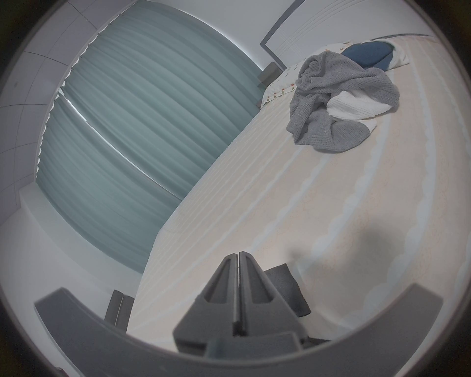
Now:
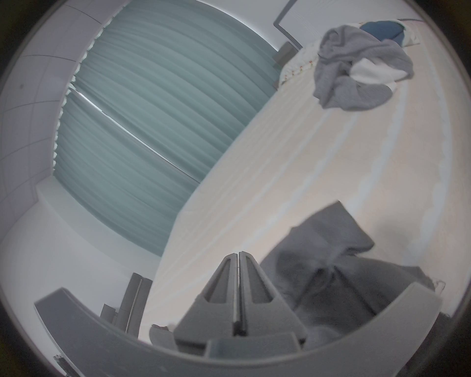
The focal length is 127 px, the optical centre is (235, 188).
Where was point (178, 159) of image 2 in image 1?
[160, 176]
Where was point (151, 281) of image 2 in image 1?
[132, 299]
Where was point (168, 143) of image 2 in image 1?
[151, 160]
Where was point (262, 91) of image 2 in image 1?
[246, 111]
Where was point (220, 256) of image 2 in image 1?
[191, 289]
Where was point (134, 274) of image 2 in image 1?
[115, 291]
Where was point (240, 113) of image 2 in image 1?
[224, 133]
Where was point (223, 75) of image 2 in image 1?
[208, 94]
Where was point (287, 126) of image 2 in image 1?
[261, 158]
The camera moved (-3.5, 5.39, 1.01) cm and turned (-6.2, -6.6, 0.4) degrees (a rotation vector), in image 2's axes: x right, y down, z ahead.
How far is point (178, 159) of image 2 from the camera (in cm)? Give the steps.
Same point in image 1: (160, 176)
Lens distortion: too large to triangulate
Depth ≈ 127.0 cm
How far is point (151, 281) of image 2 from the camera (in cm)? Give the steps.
Same point in image 1: (132, 299)
Lens distortion: too large to triangulate
Depth ≈ 144.7 cm
